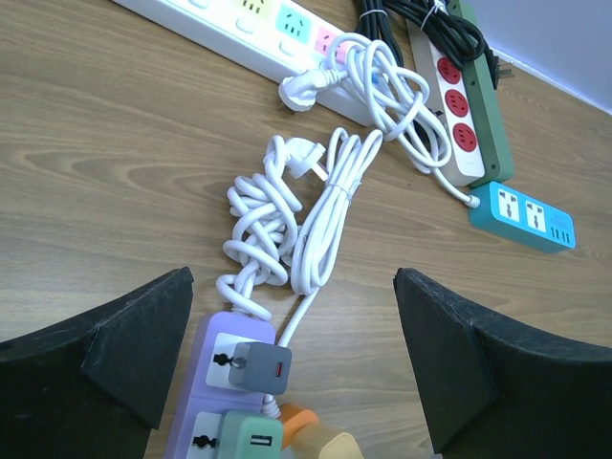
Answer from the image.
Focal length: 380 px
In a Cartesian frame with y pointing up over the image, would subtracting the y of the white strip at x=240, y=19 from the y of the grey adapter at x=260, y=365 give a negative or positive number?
negative
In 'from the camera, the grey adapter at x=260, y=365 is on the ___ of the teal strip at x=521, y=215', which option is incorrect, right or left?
right
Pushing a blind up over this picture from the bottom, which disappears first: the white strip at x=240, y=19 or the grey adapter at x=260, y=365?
the grey adapter
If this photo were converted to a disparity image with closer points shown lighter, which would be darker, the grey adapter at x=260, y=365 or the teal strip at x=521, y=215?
the teal strip
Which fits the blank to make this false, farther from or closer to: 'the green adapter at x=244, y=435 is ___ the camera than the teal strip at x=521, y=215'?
farther from
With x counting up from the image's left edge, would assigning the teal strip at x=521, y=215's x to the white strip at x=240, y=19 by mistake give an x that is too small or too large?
too large
